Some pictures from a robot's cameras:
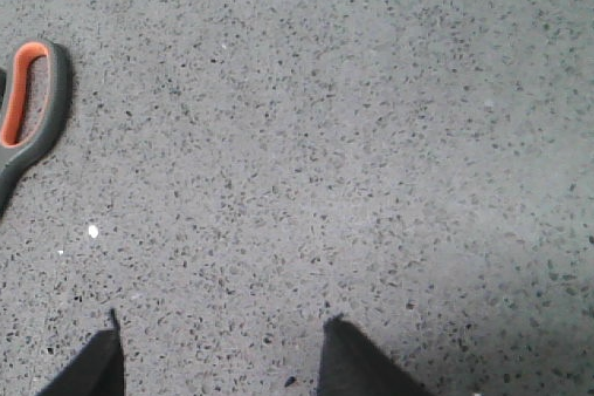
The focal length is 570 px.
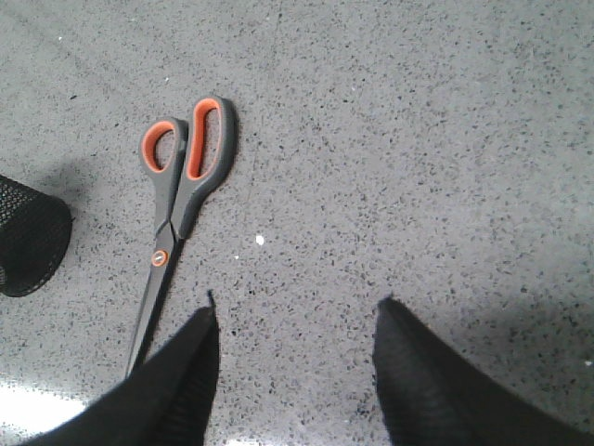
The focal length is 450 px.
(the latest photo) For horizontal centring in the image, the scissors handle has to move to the right.
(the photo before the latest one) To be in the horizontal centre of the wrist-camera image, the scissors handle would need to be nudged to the right.
